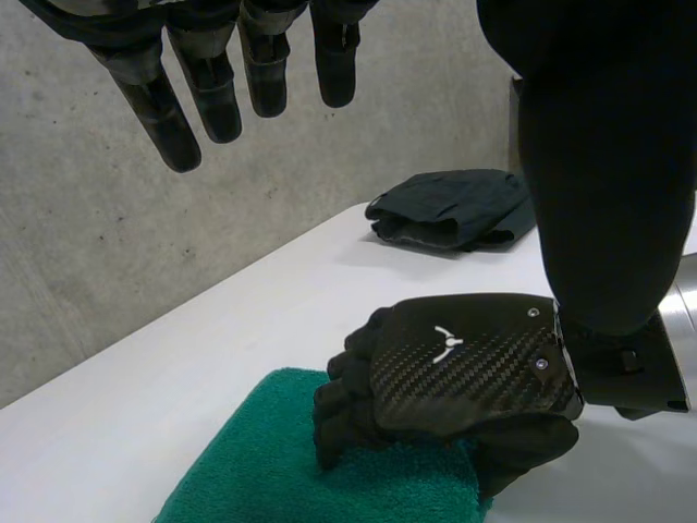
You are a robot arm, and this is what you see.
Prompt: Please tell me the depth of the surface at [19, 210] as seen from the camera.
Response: 0.555 meters

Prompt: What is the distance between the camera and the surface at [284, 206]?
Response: 0.876 meters

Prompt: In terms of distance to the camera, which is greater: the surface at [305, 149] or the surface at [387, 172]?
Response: the surface at [387, 172]

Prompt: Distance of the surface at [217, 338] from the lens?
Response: 0.568 meters

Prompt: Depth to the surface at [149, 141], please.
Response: 0.668 meters

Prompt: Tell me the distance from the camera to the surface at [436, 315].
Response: 0.229 meters

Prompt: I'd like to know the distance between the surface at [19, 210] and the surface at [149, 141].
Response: 0.206 meters

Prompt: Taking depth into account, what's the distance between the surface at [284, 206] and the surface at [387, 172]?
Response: 0.350 meters

